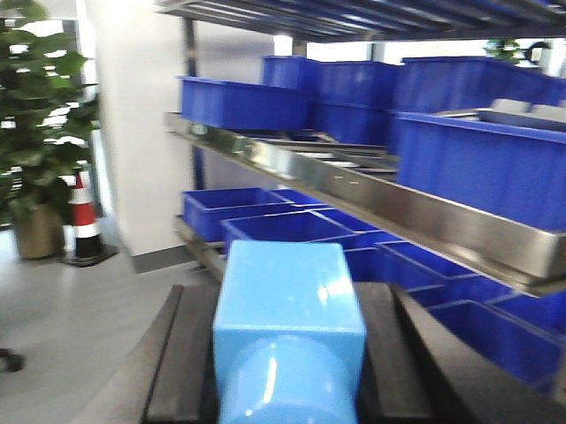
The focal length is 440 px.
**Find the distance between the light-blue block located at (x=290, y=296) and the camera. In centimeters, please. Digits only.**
9.7

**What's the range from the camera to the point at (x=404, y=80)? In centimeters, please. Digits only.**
125.9

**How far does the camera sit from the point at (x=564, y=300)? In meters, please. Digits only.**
1.512

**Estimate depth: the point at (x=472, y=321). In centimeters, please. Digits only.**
138.2

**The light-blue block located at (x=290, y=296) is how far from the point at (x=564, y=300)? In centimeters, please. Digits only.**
174.5

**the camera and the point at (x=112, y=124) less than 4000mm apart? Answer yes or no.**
Yes.

